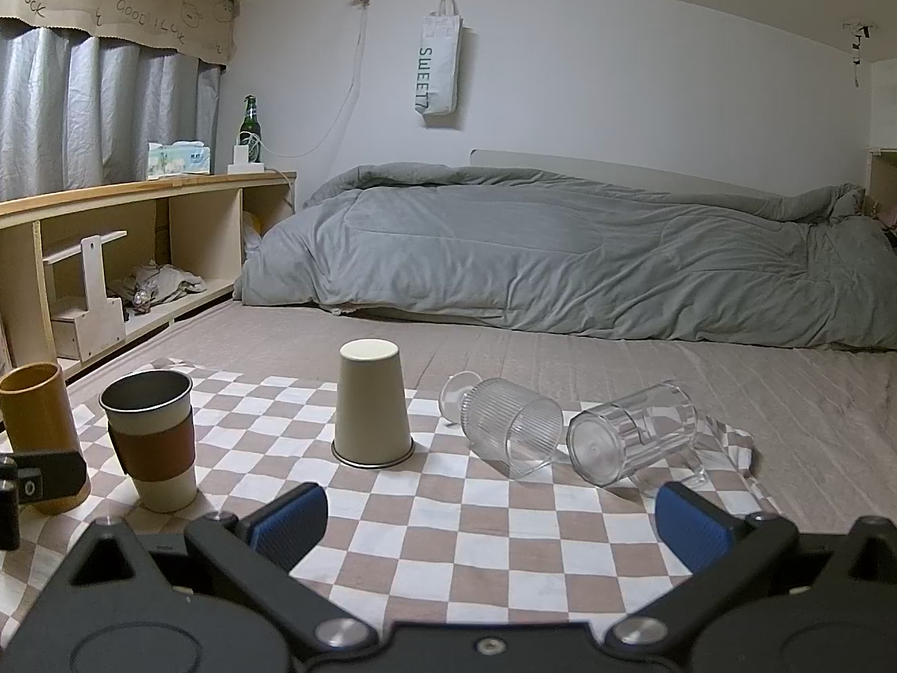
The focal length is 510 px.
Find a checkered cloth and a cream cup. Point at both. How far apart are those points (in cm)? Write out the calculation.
Checkered cloth: at (471, 529), depth ≈ 38.7 cm
Cream cup: at (374, 404), depth ≈ 45.2 cm
Gap in the image plane ≈ 13.1 cm
Depth gap = 45.2 − 38.7 = 6.5 cm
Total distance = √(gap in the image plane² + depth gap²) = √(13.1² + 6.5²) = 14.6 cm
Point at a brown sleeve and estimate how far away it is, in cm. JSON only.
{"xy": [154, 443], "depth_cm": 32.3}
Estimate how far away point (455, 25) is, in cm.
122.7
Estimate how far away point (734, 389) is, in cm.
89.4
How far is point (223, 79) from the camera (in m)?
1.356
